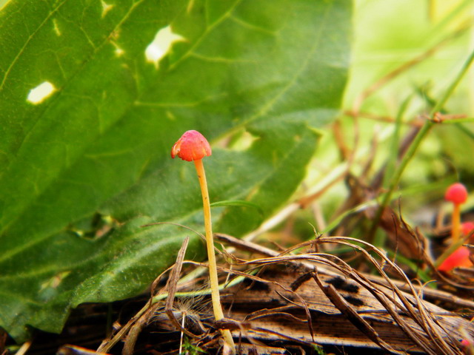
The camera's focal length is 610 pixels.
**Question:** Taking depth into account, what's the distance between the red mushroom at (195, 154) and the small red mushroom in background at (457, 201) in centimeters? Return JSON.
**Answer:** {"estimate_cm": 7.9}

**Question:** In this picture, how far from the camera is the small red mushroom in background at (457, 201) in centimeters? Return JSON.
**Answer:** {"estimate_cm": 16.6}

**Question:** Report the point-to-point distance between the mushroom cap at (191, 146) and pixel (160, 87). (Unit: centimeters) Return JSON.
**Answer:** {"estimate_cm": 3.9}

**Question:** Order pixel (160, 87) and the mushroom cap at (191, 146) by distance to the camera: which is closest? Return JSON.
**Answer:** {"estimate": "mushroom cap at (191, 146)"}

